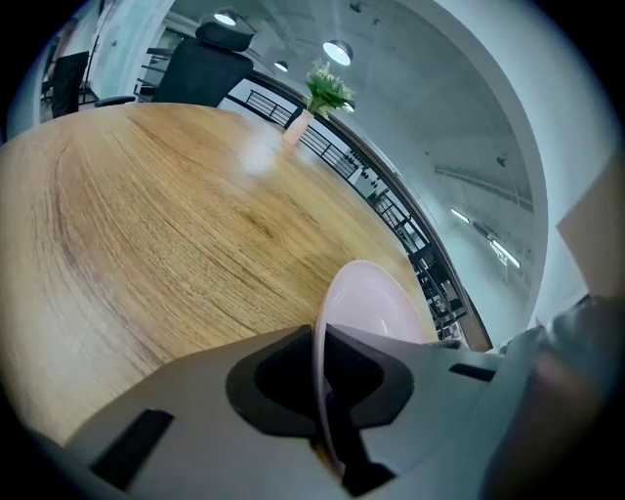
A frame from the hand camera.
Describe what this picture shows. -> A gripper holds a plate by its rim beside a table in an office-like room, with a vase of flowers and a dark chair in the background.
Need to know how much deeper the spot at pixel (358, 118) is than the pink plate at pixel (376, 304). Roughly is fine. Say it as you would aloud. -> Three thousand five hundred forty-six millimetres.
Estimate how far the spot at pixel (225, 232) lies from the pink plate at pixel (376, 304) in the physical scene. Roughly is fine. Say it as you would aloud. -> One hundred eighty-six millimetres.
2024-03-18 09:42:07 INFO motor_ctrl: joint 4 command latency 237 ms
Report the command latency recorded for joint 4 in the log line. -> The command latency for joint 4 was 237 ms.
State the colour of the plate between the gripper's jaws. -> Pale pink
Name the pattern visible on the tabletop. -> Wood grain
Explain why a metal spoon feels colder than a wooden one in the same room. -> Metal conducts heat away from your hand faster than wood does.
